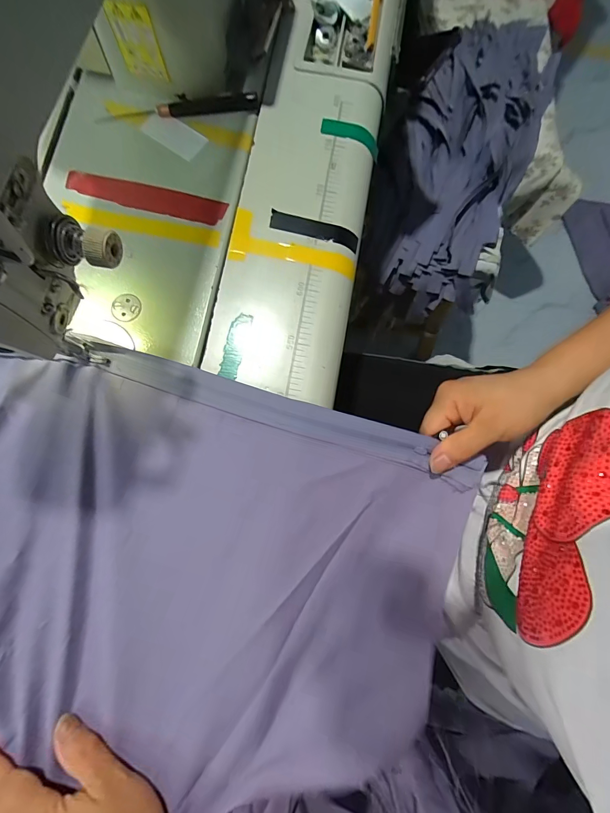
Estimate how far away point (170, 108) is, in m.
0.335
